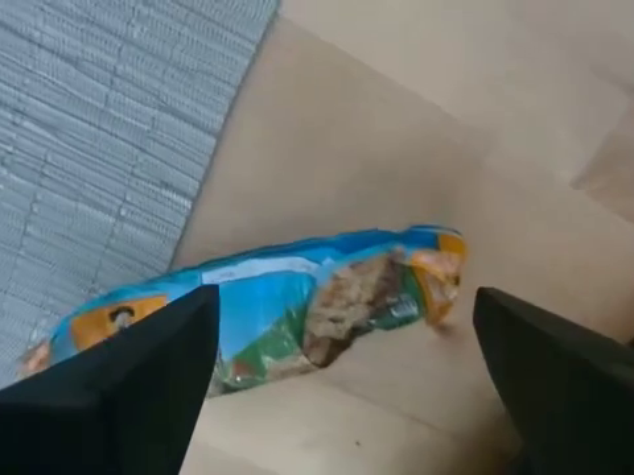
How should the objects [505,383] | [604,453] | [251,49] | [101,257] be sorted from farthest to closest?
[101,257] → [251,49] → [505,383] → [604,453]

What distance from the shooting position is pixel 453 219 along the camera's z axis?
126 millimetres

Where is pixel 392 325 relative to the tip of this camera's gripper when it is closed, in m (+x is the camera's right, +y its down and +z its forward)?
(0.013, 0.006, 0.009)

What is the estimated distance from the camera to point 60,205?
0.127 meters

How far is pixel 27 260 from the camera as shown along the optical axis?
0.133 meters

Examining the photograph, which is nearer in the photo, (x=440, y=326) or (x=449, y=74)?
(x=449, y=74)

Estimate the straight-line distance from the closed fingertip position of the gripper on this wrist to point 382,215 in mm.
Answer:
32

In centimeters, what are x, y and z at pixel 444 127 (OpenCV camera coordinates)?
(3.5, -3.1, 11.8)

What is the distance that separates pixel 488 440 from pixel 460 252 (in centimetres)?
8.1

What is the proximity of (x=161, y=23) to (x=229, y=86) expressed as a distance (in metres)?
0.024

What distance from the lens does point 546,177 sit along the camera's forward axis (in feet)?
0.399

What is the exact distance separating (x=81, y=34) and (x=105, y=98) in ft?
0.055

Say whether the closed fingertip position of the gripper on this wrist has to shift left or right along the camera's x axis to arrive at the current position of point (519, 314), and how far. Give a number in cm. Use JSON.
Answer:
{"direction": "right", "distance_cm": 3.4}

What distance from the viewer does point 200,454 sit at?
0.158 metres

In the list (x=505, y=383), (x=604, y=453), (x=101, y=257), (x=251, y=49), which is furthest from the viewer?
(x=101, y=257)

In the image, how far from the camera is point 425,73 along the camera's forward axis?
113mm

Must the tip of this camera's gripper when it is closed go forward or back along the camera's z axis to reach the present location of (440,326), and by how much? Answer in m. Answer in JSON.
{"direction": "forward", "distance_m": 0.029}

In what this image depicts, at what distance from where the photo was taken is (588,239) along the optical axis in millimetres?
127

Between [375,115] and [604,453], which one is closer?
[604,453]

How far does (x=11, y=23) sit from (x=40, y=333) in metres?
0.097

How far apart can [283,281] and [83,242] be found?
0.219 ft

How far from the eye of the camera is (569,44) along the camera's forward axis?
0.110m

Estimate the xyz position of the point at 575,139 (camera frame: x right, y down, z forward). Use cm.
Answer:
(7.2, -2.7, 11.8)

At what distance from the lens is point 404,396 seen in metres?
0.147

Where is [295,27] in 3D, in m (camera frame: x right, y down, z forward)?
(-0.006, -0.056, 0.110)

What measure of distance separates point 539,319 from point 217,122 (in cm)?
9.4
